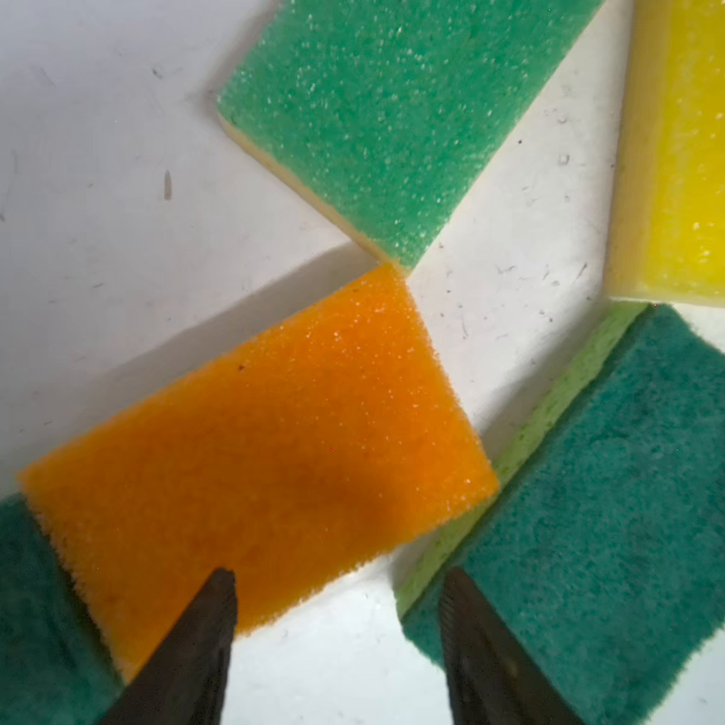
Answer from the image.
**how big is the yellow foam sponge located at (303, 454) lengthwise
Measure in millimeters.**
114

**Work out how far the yellow foam sponge located at (303, 454) is from the camera's viewpoint. Measure in millimeters.**
112

**With the gripper opened to 140 mm, will the yellow foam sponge located at (303, 454) fit between the fingers? Reply YES or NO.**
YES

**Tell me how far into the scene the light green foam sponge located at (376, 99) sits, measured from the camera. Measure in millimeters.**
109

